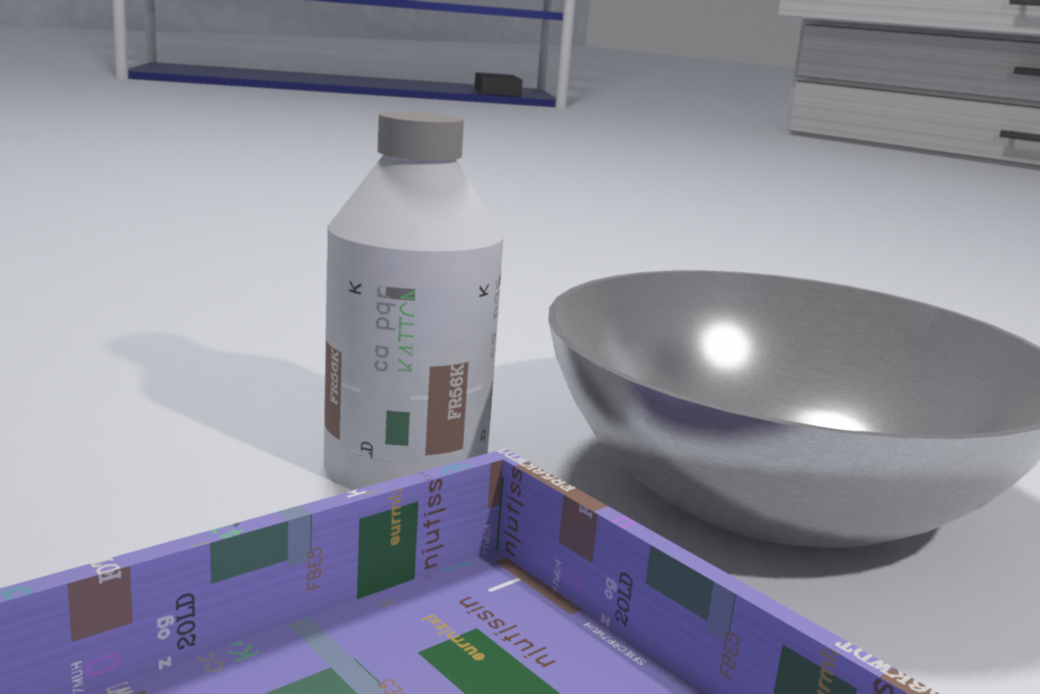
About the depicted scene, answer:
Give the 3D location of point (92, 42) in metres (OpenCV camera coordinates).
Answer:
(-1.108, -0.788, 2.637)

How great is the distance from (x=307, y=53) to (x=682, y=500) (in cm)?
280.9

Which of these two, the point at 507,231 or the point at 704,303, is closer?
the point at 704,303

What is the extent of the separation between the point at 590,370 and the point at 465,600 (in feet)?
0.277

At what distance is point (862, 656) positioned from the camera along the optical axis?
237 millimetres

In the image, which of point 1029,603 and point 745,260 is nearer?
point 1029,603

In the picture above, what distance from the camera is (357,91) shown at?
1.844 m

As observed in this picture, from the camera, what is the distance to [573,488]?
0.309 m

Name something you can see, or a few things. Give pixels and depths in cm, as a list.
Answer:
- bottle (410, 310): 34.8 cm

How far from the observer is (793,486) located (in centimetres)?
30.6

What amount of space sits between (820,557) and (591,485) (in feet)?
0.290

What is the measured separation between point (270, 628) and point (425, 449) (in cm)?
9.9

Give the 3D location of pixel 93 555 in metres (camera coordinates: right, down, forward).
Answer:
(-0.134, 0.065, 0.319)

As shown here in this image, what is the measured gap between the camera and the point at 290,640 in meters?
0.280

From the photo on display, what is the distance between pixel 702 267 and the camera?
2.479 feet

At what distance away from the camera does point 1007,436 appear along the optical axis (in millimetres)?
299

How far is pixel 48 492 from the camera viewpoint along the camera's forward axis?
35.5 cm

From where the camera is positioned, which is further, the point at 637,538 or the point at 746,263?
the point at 746,263
